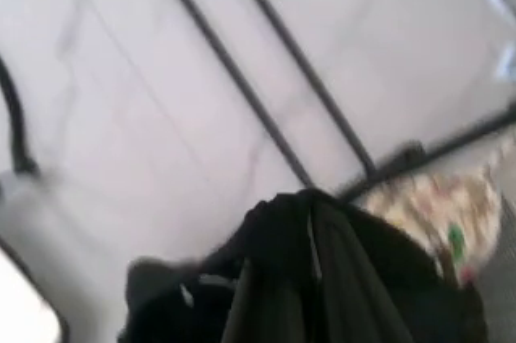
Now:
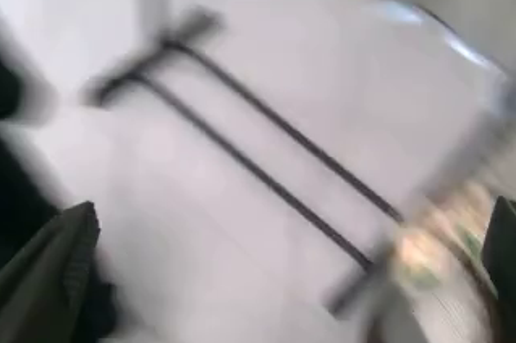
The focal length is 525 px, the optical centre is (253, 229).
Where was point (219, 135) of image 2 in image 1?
[198, 11]
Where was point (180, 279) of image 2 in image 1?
[112, 167]
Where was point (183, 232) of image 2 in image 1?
[129, 114]
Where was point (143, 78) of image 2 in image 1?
out of view
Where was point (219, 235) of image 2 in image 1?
[169, 129]
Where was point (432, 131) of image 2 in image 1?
[430, 80]
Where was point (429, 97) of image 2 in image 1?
[439, 40]
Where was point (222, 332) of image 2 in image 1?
[145, 239]
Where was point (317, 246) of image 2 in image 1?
[274, 172]
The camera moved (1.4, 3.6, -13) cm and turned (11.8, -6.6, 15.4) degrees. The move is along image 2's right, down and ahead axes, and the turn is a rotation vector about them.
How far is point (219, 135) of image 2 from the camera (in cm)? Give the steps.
Same point in image 1: (198, 11)
Lens distortion: small
With the camera's turn undone = (198, 11) rotated by (-11.8, 6.6, -15.4) degrees = (221, 142)
Shift in y = 142 - 135 = 7 px, too small to triangulate
Depth by eye ≈ 123.3 cm
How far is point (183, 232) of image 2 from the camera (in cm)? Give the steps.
Same point in image 1: (129, 114)
Lens distortion: small
With the camera's turn undone = (129, 114) rotated by (-11.8, 6.6, -15.4) degrees = (182, 251)
Shift in y = 251 - 232 = 19 px
Pixels from centre = 251 - 229 = 22 px
Depth = (focal length · move down - pixels from centre · move ahead) / shift = (525 · 3.6 - 22 · (-13)) / 19 = (1890 - (-286)) / 19 = 2176 / 19 = 114.5 cm
